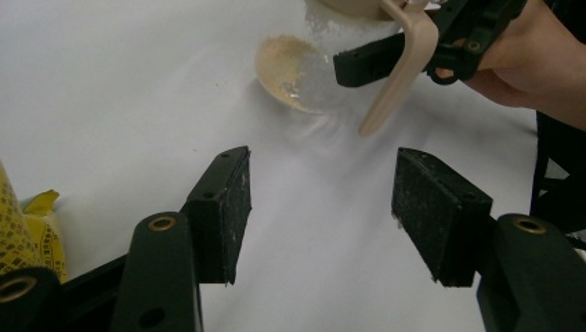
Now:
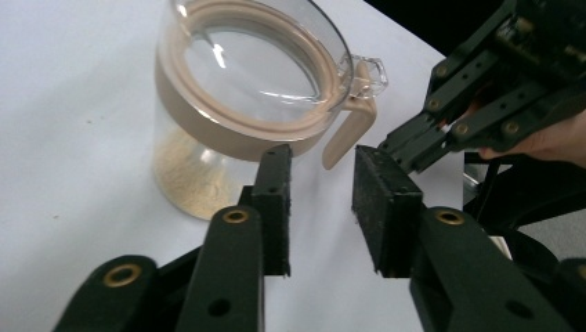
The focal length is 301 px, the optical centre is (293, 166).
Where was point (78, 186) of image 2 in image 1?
[209, 130]
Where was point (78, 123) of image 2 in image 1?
[209, 85]
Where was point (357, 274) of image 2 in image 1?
hidden
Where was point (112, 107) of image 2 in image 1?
[233, 75]
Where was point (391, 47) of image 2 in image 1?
hidden
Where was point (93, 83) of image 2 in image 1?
[219, 56]
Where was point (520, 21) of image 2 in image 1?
out of view
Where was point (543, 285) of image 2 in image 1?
on the gripper
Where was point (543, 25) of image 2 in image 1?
out of view
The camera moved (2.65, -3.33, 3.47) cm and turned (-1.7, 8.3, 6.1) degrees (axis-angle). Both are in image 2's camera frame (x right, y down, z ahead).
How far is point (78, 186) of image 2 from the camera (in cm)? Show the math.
In image 1: (209, 130)
Lens distortion: small
Without the rotation = (209, 130) rotated by (1.7, -8.3, -6.1) degrees = (155, 131)
Shift in x = 155 - 78 = 77 px
Pixels from centre = 155 - 293 = -138 px
Depth = (focal length * move right - pixels from centre * move ahead) / shift = (301 * 2.65 - (-138) * 3.47) / 77 = (797.65 - (-478.86)) / 77 = 1276.51 / 77 = 16.6 cm
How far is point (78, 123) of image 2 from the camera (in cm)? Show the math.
In image 1: (209, 85)
Lens distortion: small
Without the rotation = (209, 85) rotated by (1.7, -8.3, -6.1) degrees = (149, 83)
Shift in x = 149 - 78 = 71 px
Pixels from centre = 149 - 293 = -144 px
Depth = (focal length * move right - pixels from centre * move ahead) / shift = (301 * 2.65 - (-144) * 3.47) / 71 = (797.65 - (-499.68)) / 71 = 1297.33 / 71 = 18.3 cm
